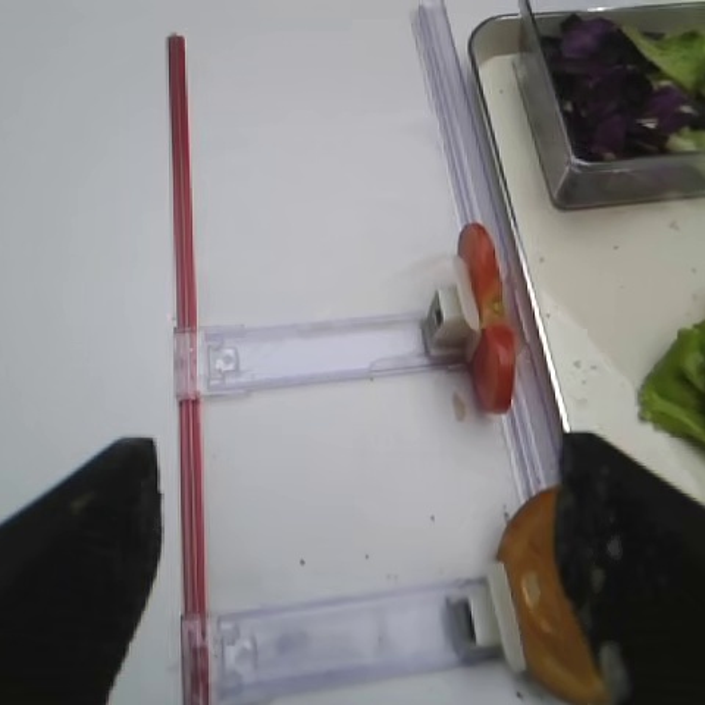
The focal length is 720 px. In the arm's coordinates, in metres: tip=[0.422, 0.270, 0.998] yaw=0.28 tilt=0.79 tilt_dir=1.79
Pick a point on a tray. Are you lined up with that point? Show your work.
Tray: pixel (624, 275)
Going straight down, the gripper lands at: (323, 583)
Error right in the picture: about 0.169 m
Error up in the picture: about 0.162 m
Picture right, in the arm's axes = (cos(yaw), sin(yaw)) = (cos(0.28), sin(0.28)) = (0.961, 0.276)
Picture up, in the arm's axes = (-sin(yaw), cos(yaw)) = (-0.276, 0.961)
Move = error right * picture right + error up * picture up = 0.169 * (0.961, 0.276) + 0.162 * (-0.276, 0.961) = (0.118, 0.202) m
Target = tip + move = (0.422, 0.270) + (0.118, 0.202) = (0.540, 0.472) m
Length of the move = sqrt(0.118^2 + 0.202^2) = 0.234 m
Lined up (within 0.02 m)? 0.234 >= 0.02, so no
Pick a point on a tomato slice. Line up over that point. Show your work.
Tomato slice: pixel (494, 356)
Going straight down, the gripper lands at: (323, 583)
Error right in the picture: about 0.076 m
Error up in the picture: about 0.093 m
Picture right, in the arm's axes = (cos(yaw), sin(yaw)) = (cos(0.28), sin(0.28)) = (0.961, 0.276)
Picture up, in the arm's axes = (-sin(yaw), cos(yaw)) = (-0.276, 0.961)
Move = error right * picture right + error up * picture up = 0.076 * (0.961, 0.276) + 0.093 * (-0.276, 0.961) = (0.047, 0.110) m
Target = tip + move = (0.422, 0.270) + (0.047, 0.110) = (0.469, 0.380) m
Length of the move = sqrt(0.047^2 + 0.110^2) = 0.120 m
Lined up to begin with (within 0.02 m)? 0.120 >= 0.02, so no
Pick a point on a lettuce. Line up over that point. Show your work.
Lettuce: pixel (673, 392)
Going straight down, the gripper lands at: (323, 583)
Error right in the picture: about 0.176 m
Error up in the picture: about 0.088 m
Picture right, in the arm's axes = (cos(yaw), sin(yaw)) = (cos(0.28), sin(0.28)) = (0.961, 0.276)
Picture up, in the arm's axes = (-sin(yaw), cos(yaw)) = (-0.276, 0.961)
Move = error right * picture right + error up * picture up = 0.176 * (0.961, 0.276) + 0.088 * (-0.276, 0.961) = (0.145, 0.133) m
Target = tip + move = (0.422, 0.270) + (0.145, 0.133) = (0.567, 0.403) m
Length of the move = sqrt(0.145^2 + 0.133^2) = 0.197 m
Lined up to begin with (within 0.02 m)? 0.197 >= 0.02, so no
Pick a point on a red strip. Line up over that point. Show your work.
Red strip: pixel (191, 429)
Going straight down, the gripper lands at: (323, 583)
Error right in the picture: about -0.067 m
Error up in the picture: about 0.073 m
Picture right, in the arm's axes = (cos(yaw), sin(yaw)) = (cos(0.28), sin(0.28)) = (0.961, 0.276)
Picture up, in the arm's axes = (-sin(yaw), cos(yaw)) = (-0.276, 0.961)
Move = error right * picture right + error up * picture up = -0.067 * (0.961, 0.276) + 0.073 * (-0.276, 0.961) = (-0.085, 0.052) m
Target = tip + move = (0.422, 0.270) + (-0.085, 0.052) = (0.337, 0.322) m
Length of the move = sqrt((-0.085)^2 + 0.052^2) = 0.100 m
Lined up to begin with (within 0.02 m)? 0.100 >= 0.02, so no
